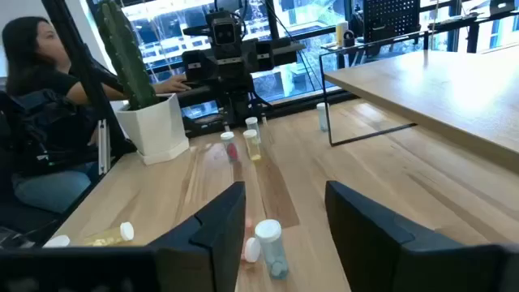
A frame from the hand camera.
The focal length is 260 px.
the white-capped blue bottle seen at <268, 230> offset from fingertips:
left: 0.7 cm / down: 11.5 cm / forward: 11.9 cm
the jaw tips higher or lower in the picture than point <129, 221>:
higher
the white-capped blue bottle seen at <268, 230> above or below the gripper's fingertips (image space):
below
